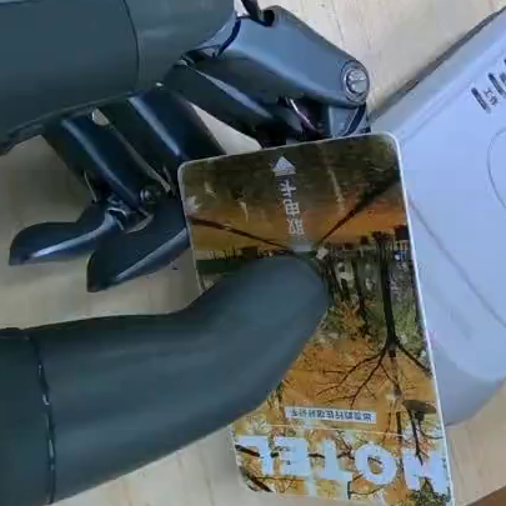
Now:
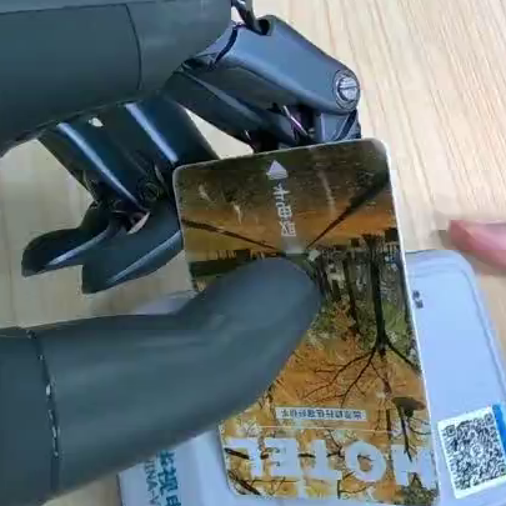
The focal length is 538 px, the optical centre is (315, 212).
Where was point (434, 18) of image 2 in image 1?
out of view
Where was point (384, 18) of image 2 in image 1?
out of view
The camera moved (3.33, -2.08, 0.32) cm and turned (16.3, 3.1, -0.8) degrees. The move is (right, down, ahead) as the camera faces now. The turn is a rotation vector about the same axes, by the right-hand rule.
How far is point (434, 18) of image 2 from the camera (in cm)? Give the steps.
In image 1: out of view, so can't triangulate
Depth by eye ≈ 26.0 cm
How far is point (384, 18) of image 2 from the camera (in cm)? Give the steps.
In image 1: out of view, so can't triangulate
Depth by eye ≈ 24.5 cm
